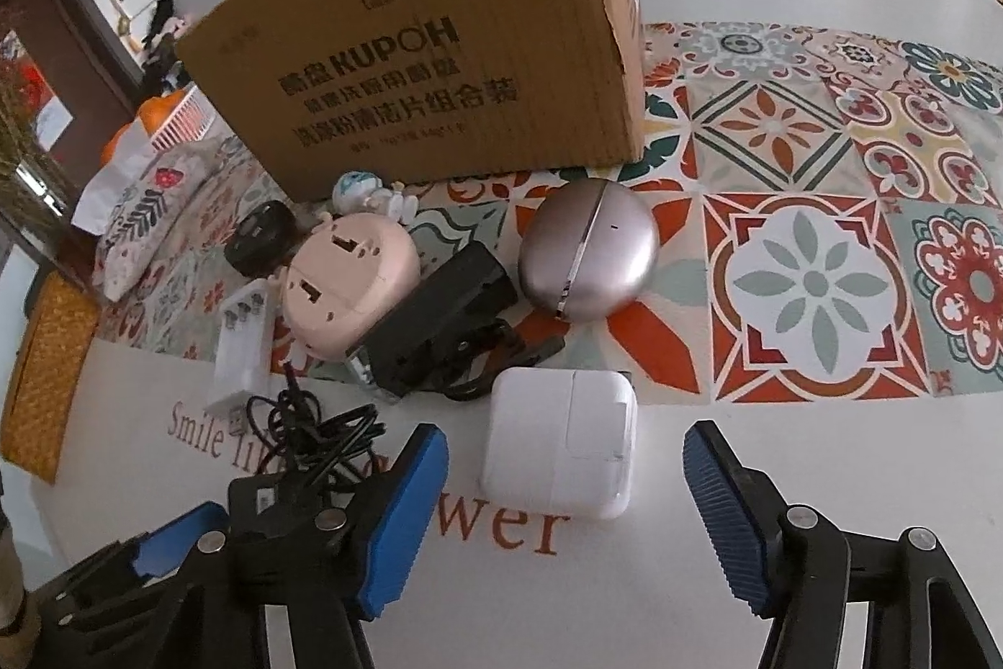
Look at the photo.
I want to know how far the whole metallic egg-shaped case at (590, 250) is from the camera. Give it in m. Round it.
I'd estimate 0.15 m.
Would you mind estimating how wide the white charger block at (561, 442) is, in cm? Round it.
4 cm, roughly.
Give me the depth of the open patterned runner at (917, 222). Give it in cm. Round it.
It's 16 cm away.
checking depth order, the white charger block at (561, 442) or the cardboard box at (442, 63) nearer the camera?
Going with the white charger block.
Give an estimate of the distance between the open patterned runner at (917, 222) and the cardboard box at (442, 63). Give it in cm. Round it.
approx 22 cm
